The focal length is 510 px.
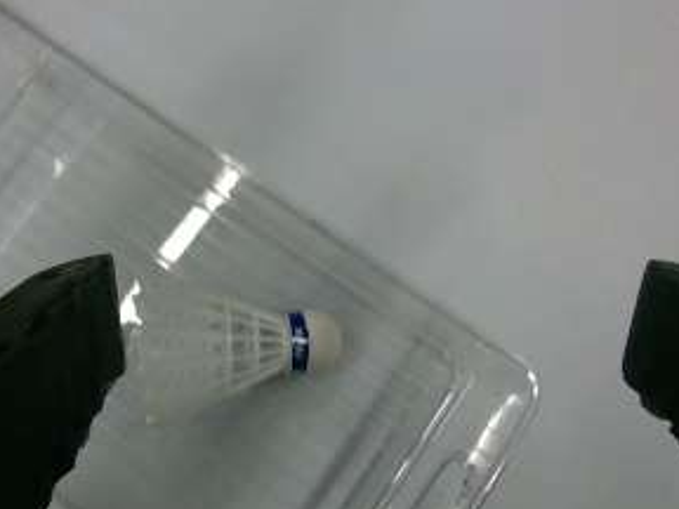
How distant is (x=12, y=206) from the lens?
0.762ft

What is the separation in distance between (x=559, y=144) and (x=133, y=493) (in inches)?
9.69

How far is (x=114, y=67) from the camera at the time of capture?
0.243 metres

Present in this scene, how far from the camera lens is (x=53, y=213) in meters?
0.232

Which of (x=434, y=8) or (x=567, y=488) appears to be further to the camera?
(x=434, y=8)

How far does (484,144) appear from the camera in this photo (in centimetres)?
24.0

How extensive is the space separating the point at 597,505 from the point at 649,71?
0.655 ft

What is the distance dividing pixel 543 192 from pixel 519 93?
0.049m

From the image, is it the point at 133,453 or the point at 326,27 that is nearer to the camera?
the point at 133,453

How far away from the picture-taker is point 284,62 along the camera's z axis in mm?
244

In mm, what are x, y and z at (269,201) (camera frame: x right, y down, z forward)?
(-32, -24, 234)

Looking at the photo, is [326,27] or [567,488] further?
[326,27]

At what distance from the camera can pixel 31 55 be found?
0.797 ft

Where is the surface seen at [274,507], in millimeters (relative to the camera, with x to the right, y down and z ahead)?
(-28, 107, 215)

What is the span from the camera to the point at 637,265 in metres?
0.233

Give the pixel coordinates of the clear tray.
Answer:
[486,382]

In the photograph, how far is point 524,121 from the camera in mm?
242

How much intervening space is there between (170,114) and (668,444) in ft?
0.876
